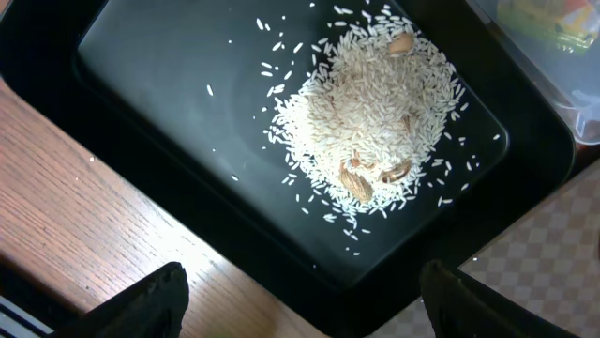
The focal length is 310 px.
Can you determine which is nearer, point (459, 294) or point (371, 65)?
point (459, 294)

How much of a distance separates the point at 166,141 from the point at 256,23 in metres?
0.10

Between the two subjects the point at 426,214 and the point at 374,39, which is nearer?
the point at 374,39

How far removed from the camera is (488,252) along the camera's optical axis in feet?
0.73

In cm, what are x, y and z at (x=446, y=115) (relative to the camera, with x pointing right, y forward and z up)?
(9.3, 19.6, 3.4)

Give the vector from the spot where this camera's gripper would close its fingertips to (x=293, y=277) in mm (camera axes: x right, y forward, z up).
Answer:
(-5, 121, -43)

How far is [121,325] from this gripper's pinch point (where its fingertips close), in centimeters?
4.8

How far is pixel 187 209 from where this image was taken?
18.5 centimetres

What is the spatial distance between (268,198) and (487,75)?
0.15 meters

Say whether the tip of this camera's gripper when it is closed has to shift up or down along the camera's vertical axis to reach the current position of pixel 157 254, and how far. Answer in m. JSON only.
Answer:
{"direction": "down", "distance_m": 0.032}

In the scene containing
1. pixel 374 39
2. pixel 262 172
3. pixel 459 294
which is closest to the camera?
pixel 459 294

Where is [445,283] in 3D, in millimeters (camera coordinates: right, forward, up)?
(36, 75, -28)

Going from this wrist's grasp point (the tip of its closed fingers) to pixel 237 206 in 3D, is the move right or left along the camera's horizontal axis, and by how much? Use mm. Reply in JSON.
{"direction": "left", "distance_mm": 45}

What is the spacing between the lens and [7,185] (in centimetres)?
21.5

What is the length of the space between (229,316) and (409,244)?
15.6 cm

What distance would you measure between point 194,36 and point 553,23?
0.673 feet

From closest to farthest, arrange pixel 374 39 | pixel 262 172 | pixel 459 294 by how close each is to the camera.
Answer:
pixel 459 294 < pixel 374 39 < pixel 262 172

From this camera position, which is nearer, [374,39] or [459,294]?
[459,294]

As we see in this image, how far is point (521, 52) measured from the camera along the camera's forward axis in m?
0.18

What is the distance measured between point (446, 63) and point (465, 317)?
16.4 cm

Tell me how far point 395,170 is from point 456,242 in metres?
0.06

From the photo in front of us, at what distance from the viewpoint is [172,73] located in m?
0.19

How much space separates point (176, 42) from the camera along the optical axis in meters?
0.18

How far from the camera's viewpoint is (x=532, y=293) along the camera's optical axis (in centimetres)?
23.5

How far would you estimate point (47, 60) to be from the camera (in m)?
0.17

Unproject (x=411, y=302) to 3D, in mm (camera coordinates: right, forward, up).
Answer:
(68, 191, -84)

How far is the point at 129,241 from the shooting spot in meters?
0.23
